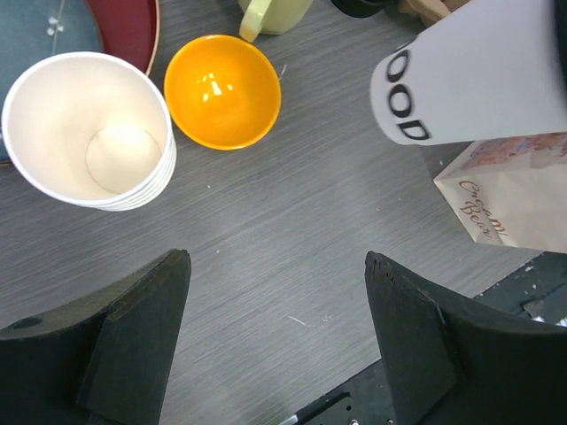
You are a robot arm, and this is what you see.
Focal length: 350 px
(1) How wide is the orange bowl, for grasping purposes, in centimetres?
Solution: 11.1 cm
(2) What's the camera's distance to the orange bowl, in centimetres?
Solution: 36.9 cm
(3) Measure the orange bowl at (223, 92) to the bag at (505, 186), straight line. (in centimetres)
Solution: 31.6 cm
